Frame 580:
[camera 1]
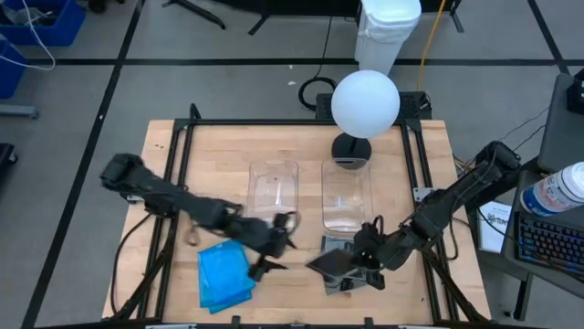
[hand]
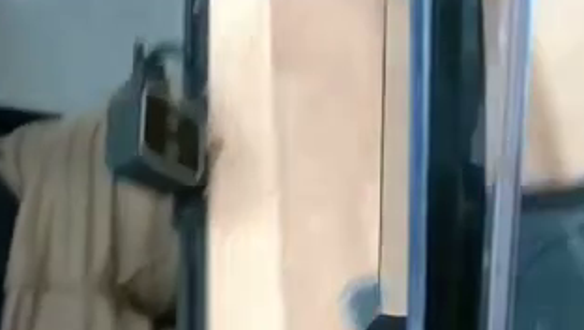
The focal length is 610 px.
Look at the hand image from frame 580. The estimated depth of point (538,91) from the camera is 26.6 cm.
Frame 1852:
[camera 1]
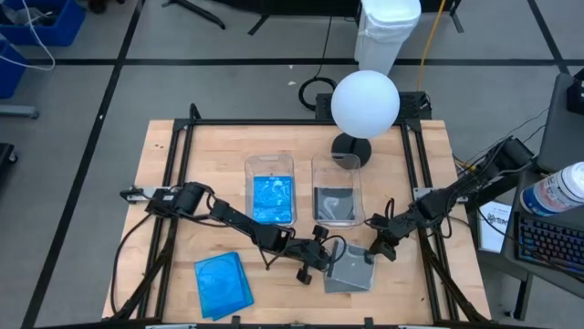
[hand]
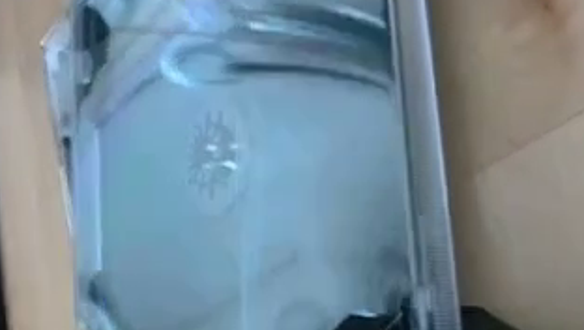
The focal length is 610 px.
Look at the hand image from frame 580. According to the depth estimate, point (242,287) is 31.0 cm from the camera.
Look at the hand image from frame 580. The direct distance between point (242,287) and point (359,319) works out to 7.1 cm.
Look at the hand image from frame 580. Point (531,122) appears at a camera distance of 26.1 cm.
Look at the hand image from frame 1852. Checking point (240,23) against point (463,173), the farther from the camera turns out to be point (240,23).
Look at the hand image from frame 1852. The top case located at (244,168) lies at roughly 13.5 cm from the camera.
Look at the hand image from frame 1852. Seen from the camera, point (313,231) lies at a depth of 11.7 cm.
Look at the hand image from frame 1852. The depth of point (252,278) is 13.0 cm.
